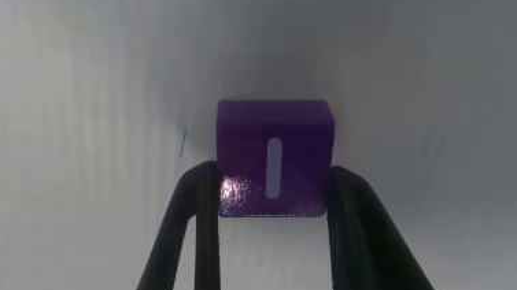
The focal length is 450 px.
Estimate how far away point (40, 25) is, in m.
0.112
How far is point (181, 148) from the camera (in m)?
0.130
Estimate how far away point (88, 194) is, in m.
0.138
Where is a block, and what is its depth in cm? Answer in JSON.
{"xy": [274, 134], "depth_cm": 11.1}
